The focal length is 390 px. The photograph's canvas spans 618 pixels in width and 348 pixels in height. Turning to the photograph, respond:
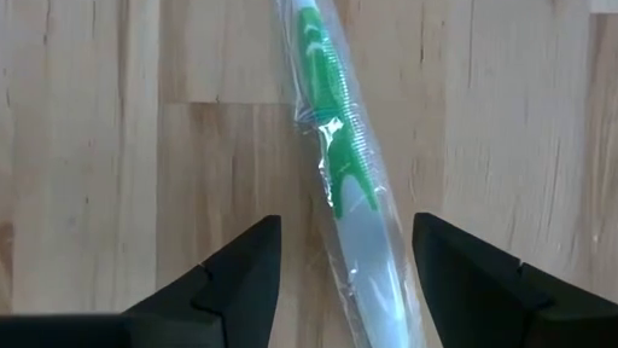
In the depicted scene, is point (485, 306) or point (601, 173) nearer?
point (485, 306)

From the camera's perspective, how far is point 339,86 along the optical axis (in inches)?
4.36

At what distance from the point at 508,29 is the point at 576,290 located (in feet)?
0.28

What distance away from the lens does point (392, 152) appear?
0.389 ft

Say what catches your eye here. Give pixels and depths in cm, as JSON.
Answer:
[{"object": "green-and-white toothbrush", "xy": [338, 150], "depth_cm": 11.2}]

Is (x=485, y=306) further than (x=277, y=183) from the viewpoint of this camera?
No

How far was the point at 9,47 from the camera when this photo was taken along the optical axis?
0.12 metres

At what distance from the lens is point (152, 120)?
0.12 meters

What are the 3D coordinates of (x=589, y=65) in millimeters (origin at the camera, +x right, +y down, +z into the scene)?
(87, -33, 117)

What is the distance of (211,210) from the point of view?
4.70 inches

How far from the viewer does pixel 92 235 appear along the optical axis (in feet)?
0.39

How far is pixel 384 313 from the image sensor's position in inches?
4.68

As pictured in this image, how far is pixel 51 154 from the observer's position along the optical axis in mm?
118

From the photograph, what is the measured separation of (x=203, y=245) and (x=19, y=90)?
7.2 cm

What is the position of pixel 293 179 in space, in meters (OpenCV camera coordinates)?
(-0.004, 0.002, 0.119)

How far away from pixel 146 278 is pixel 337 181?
6.5cm

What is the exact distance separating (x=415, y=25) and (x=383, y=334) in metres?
0.09
